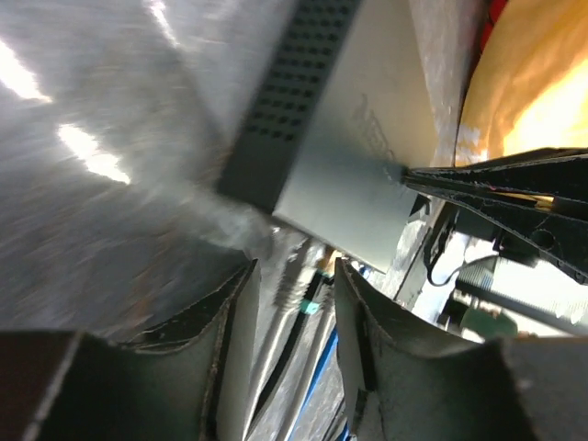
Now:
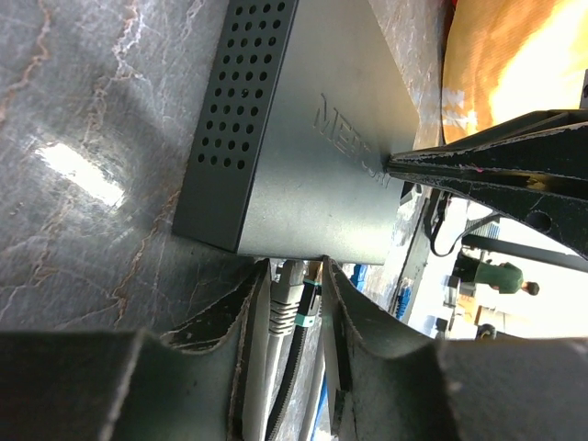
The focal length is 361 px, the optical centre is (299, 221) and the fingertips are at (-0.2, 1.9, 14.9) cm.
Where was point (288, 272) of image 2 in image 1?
[304, 253]
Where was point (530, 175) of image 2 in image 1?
[538, 199]
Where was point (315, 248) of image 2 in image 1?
[332, 234]
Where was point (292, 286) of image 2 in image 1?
[306, 266]
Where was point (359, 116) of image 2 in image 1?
[389, 123]
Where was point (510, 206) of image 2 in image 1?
[517, 223]
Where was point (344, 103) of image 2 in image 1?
[379, 107]
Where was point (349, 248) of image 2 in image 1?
[360, 245]
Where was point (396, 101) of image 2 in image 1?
[421, 120]
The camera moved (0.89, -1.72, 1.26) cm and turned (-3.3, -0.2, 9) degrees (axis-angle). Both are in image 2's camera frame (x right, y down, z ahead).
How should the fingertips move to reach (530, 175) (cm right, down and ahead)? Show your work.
Match in image 1: (538, 199)
Lens distortion: small
With the camera's turn undone = (538, 199) rotated by (3.3, 0.2, -9) degrees = (534, 140)
Shift in y = 140 - 175 = -35 px
Pixels from centre = 140 - 221 = -81 px
Depth = (focal length * move down - pixels from centre * move ahead) / shift = (361 * (-1.72) - (-81) * 1.26) / (-35) = (-620.92 - (-102.06)) / (-35) = -518.86 / (-35) = 14.8 cm
Right of the camera: about 9.6 cm
Down from the camera: about -2.0 cm
From the fingertips = (right, down, depth) - fingertips = (9.6, -2.0, 14.8) - (-0.2, 1.9, 14.9) = (9.8, -3.9, -0.1) cm
Between the fingers? no
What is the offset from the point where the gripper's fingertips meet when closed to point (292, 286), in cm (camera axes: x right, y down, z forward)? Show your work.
Match in image 1: (306, 266)
Lens distortion: small
With the camera's turn undone = (306, 266) rotated by (3.3, 0.2, -9) degrees = (313, 243)
Shift in y = 243 - 286 = -43 px
Pixels from centre = 243 - 221 = 22 px
Depth = (focal length * move down - pixels from centre * move ahead) / shift = (361 * (-1.72) - 22 * 1.26) / (-43) = (-620.92 - 27.72) / (-43) = -648.64 / (-43) = 15.1 cm
Right of the camera = (x - centre x) * depth / focal length = (292 - 299) * 15.1 / 361 = -0.3 cm
Down from the camera = (y - centre y) * depth / focal length = (286 - 221) * 15.1 / 361 = 2.7 cm
From the fingertips = (right, down, depth) - fingertips = (-0.3, 2.7, 15.1) - (-0.2, 1.9, 14.9) = (-0.1, 0.8, 0.2) cm
Between the fingers? yes
